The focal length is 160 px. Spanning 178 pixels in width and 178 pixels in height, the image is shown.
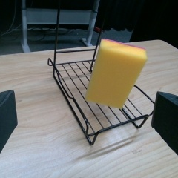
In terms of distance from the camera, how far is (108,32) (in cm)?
256.7

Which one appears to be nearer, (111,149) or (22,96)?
(111,149)

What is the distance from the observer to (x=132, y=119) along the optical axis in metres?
0.275

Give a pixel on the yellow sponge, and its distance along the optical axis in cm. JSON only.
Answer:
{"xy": [115, 73], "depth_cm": 25.4}

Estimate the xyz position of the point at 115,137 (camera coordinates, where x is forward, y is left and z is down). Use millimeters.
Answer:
(298, -46, 88)

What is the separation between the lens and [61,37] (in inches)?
81.22

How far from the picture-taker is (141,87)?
0.428m

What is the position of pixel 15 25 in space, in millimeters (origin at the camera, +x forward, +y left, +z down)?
(1706, 816, -710)

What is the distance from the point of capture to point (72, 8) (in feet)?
5.850

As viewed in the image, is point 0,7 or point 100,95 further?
point 0,7

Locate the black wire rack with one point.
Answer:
(78, 98)

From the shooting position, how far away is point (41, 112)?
0.299 meters

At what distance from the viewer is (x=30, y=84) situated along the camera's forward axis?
347 millimetres

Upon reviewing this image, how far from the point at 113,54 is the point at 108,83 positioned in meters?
0.051

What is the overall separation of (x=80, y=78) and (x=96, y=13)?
5.184 feet

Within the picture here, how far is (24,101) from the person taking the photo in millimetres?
308

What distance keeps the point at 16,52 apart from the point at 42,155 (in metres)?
1.522

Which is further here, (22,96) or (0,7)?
(0,7)
